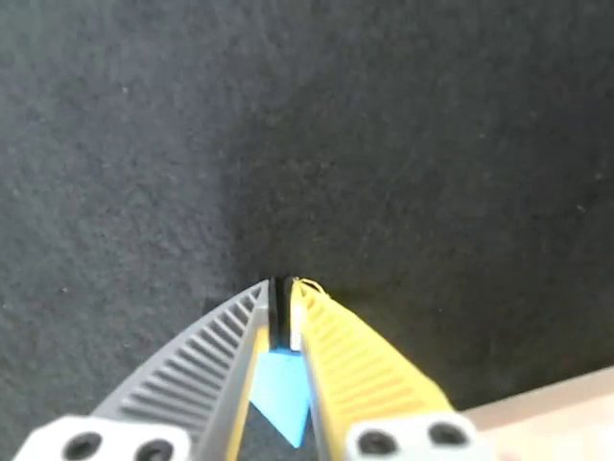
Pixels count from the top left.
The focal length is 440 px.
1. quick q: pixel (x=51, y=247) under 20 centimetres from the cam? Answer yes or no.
yes
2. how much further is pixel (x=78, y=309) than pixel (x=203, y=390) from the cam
approx. 2.9 centimetres
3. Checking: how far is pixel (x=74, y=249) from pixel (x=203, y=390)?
approx. 5.0 centimetres
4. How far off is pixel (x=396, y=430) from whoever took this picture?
approx. 7.2 centimetres
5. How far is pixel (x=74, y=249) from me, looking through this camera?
approx. 10.8 centimetres
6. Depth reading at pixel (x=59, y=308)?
approx. 11.5 centimetres
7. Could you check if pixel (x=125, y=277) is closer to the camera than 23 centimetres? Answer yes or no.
yes
